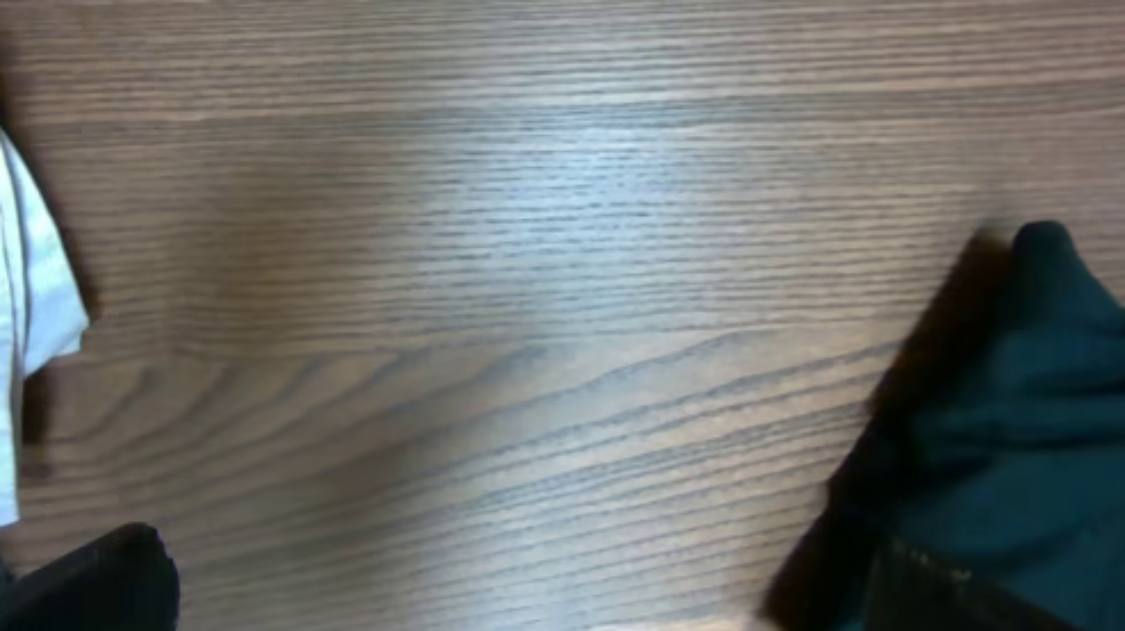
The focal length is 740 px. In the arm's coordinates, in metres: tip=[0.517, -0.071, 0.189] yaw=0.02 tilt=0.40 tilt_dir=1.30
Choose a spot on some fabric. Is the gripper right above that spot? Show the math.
Fabric: at (1057, 474)
Going straight down, the gripper lands at: (457, 354)
Gap right in the picture ≈ 0.232 m
Gap up in the picture ≈ -0.044 m
Picture right, in the arm's axes = (cos(yaw), sin(yaw)) = (cos(0.02), sin(0.02)) = (1.000, 0.020)
Picture up, in the arm's axes = (-sin(yaw), cos(yaw)) = (-0.020, 1.000)
Move = gap right · picture right + gap up · picture up = 0.232 · (1.000, 0.020) + (-0.044) · (-0.020, 1.000) = (0.233, -0.039) m
Target = tip + move = (0.517, -0.071) + (0.233, -0.039) = (0.750, -0.110) m
Length of the move = √(0.233² + (-0.039)²) = 0.236 m
Lined up (within 0.02 m)? 0.236 ≥ 0.02, so no
